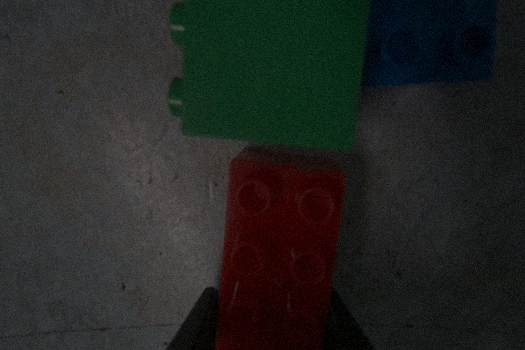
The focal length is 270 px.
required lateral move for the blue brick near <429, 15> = right
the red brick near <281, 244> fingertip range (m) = 0.033
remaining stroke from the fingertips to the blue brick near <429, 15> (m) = 0.009
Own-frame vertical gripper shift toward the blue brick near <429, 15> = up
